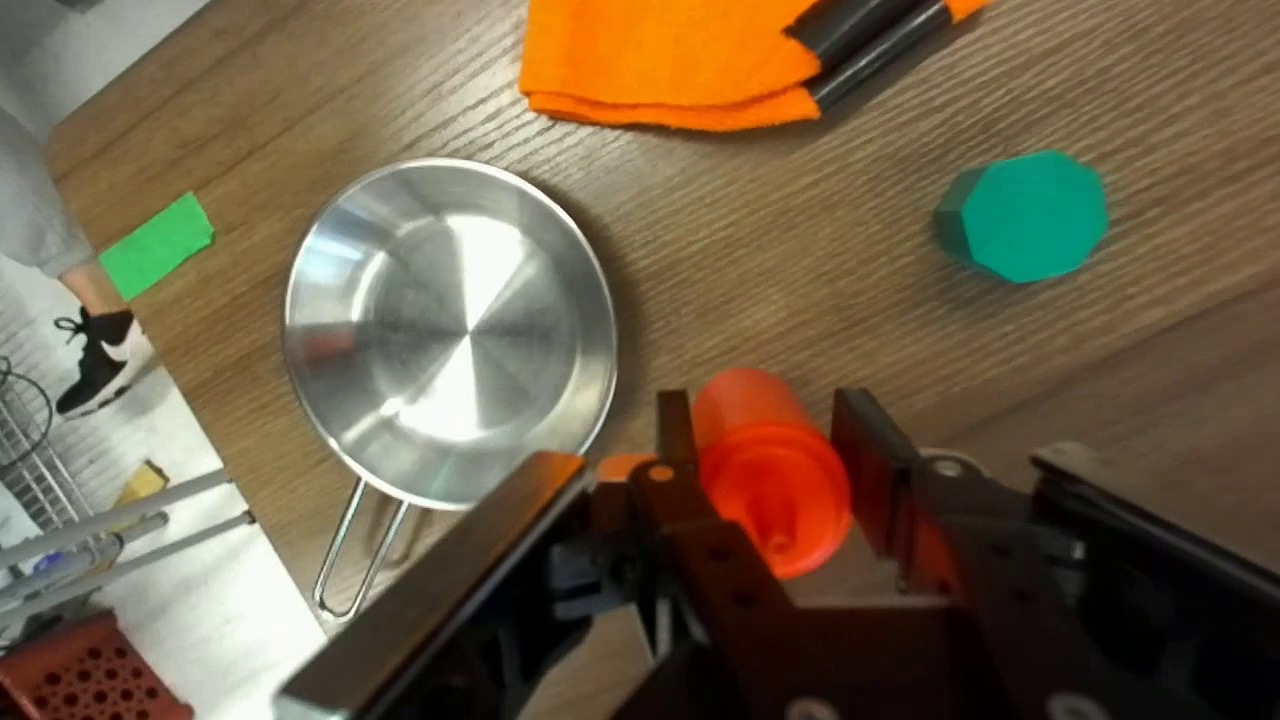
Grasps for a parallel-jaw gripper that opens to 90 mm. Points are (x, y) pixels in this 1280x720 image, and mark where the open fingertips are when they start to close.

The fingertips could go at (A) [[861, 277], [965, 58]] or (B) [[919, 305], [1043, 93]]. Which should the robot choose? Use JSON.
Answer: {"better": "B", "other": "slips"}

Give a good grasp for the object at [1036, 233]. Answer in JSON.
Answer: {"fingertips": [[994, 304], [1016, 125]]}

